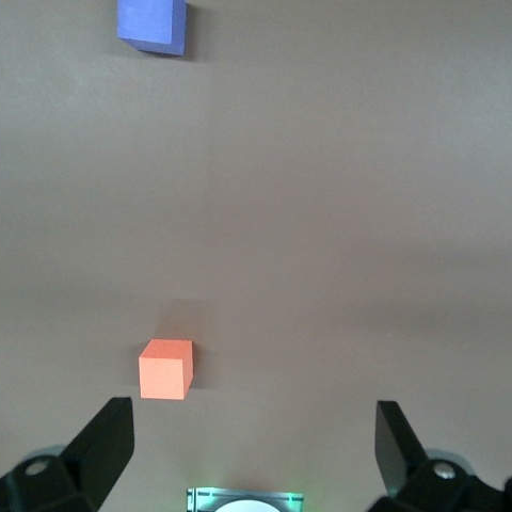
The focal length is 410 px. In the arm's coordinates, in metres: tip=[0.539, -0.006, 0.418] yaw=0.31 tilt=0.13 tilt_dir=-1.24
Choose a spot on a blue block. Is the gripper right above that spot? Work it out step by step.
Blue block: pixel (150, 26)
Going straight down, the gripper lands at: (273, 228)
Error right in the image ≈ -0.131 m
Error up in the image ≈ 0.238 m
Image right, in the arm's axes = (cos(yaw), sin(yaw)) = (cos(0.31), sin(0.31)) = (0.952, 0.305)
Image up, in the arm's axes = (-sin(yaw), cos(yaw)) = (-0.305, 0.952)
Move = error right × image right + error up × image up = -0.131 × (0.952, 0.305) + 0.238 × (-0.305, 0.952) = (-0.197, 0.187) m
Target = tip + move = (0.539, -0.006) + (-0.197, 0.187) = (0.342, 0.181) m
Distance to move = √((-0.197)² + 0.187²) = 0.272 m
Lined up (within 0.02 m)? 0.272 ≥ 0.02, so no
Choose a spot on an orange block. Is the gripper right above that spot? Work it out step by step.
Orange block: pixel (165, 362)
Going straight down, the gripper lands at: (273, 228)
Error right in the image ≈ -0.149 m
Error up in the image ≈ -0.173 m
Image right, in the arm's axes = (cos(yaw), sin(yaw)) = (cos(0.31), sin(0.31)) = (0.952, 0.305)
Image up, in the arm's axes = (-sin(yaw), cos(yaw)) = (-0.305, 0.952)
Move = error right × image right + error up × image up = -0.149 × (0.952, 0.305) + (-0.173) × (-0.305, 0.952) = (-0.089, -0.210) m
Target = tip + move = (0.539, -0.006) + (-0.089, -0.210) = (0.450, -0.216) m
Distance to move = √((-0.089)² + (-0.210)²) = 0.228 m
Lined up (within 0.02 m)? 0.228 ≥ 0.02, so no
